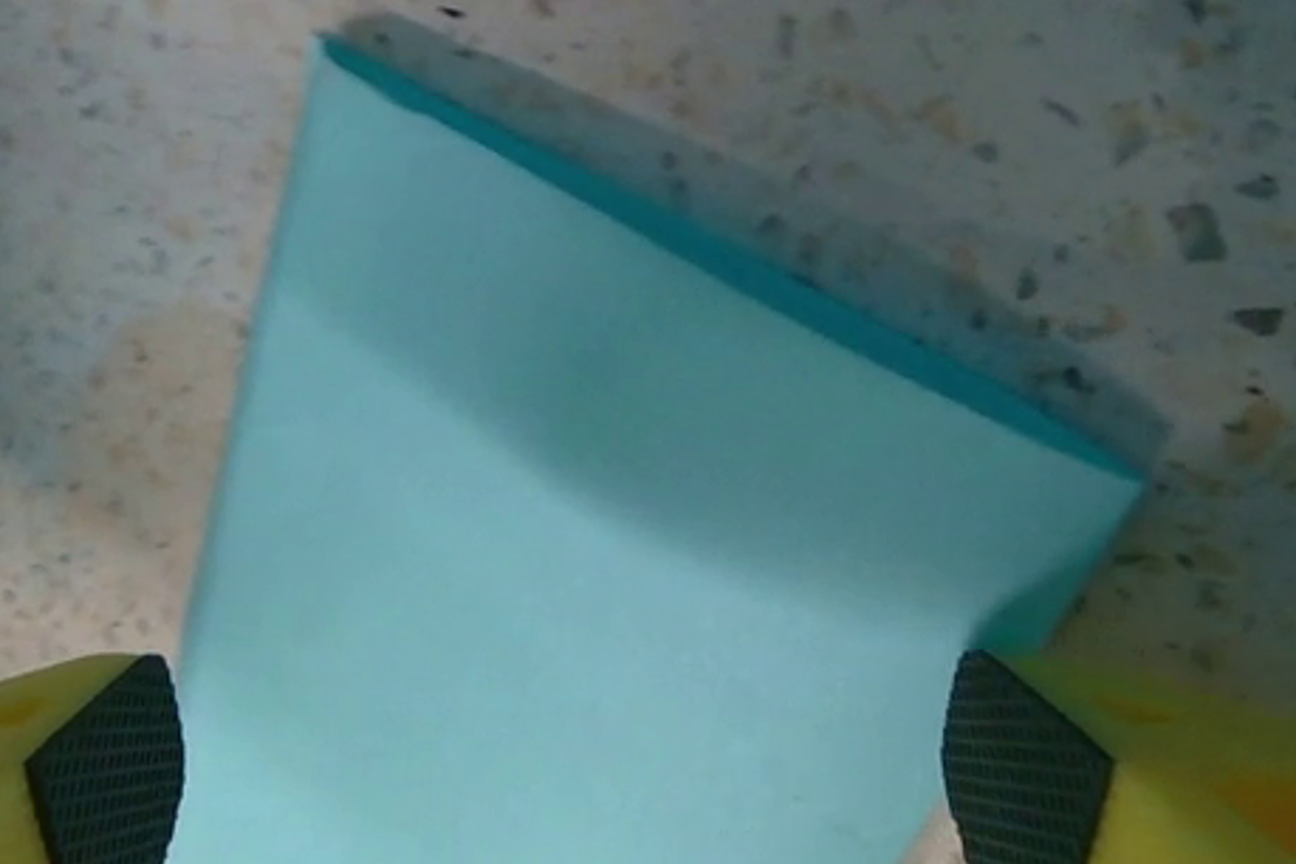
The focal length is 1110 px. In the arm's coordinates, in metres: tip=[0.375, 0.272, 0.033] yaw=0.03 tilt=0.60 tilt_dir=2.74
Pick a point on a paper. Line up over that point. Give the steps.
Paper: pixel (600, 600)
Where the gripper would land: (676, 601)
Offset right in the image ≈ -0.009 m
Offset up in the image ≈ -0.002 m
Image right, in the arm's axes = (cos(yaw), sin(yaw)) = (cos(0.03), sin(0.03)) = (1.000, 0.030)
Image up, in the arm's axes = (-sin(yaw), cos(yaw)) = (-0.030, 1.000)
Move = offset right × image right + offset up × image up = -0.009 × (1.000, 0.030) + (-0.002) × (-0.030, 1.000) = (-0.009, -0.002) m
New position = tip + move = (0.375, 0.272) + (-0.009, -0.002) = (0.366, 0.270) m
Length of the move = √((-0.009)² + (-0.002)²) = 0.009 m
Lined up to begin with (within 0.02 m)? 0.009 < 0.02, so yes
